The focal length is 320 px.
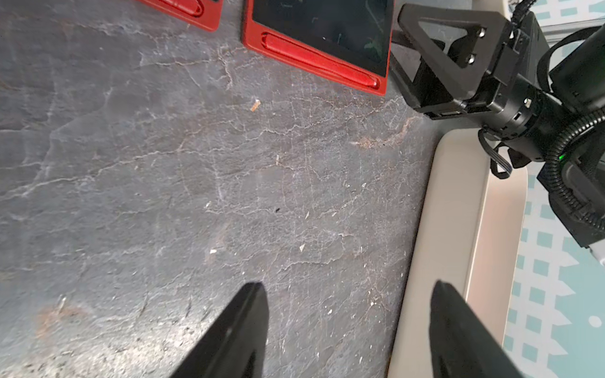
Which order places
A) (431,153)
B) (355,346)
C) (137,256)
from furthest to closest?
(431,153)
(355,346)
(137,256)

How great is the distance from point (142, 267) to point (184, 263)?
22 millimetres

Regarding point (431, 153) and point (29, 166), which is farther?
point (431, 153)

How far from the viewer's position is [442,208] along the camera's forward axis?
385mm

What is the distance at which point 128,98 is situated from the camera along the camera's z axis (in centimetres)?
16.9

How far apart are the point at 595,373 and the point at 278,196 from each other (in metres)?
0.762

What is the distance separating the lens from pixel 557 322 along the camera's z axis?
64.2 cm

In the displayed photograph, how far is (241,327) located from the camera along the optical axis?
83 millimetres

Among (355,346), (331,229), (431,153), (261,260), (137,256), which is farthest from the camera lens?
(431,153)

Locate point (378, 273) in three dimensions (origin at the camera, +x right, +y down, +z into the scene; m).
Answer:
(0.084, 0.085, 0.350)

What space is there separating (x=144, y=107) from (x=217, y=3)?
0.071 m

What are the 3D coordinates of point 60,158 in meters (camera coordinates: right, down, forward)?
(-0.105, -0.013, 0.154)

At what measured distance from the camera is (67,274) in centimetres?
16.1

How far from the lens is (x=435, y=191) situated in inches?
15.62

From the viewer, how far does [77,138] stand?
0.157 metres

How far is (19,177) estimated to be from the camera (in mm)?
146

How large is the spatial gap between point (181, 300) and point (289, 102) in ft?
0.455

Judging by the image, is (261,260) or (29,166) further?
(261,260)

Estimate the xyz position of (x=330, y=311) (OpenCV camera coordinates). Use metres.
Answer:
(0.027, 0.103, 0.298)

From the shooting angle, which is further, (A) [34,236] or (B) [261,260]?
(B) [261,260]

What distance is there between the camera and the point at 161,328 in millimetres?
193

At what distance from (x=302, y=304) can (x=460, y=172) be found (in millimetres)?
246
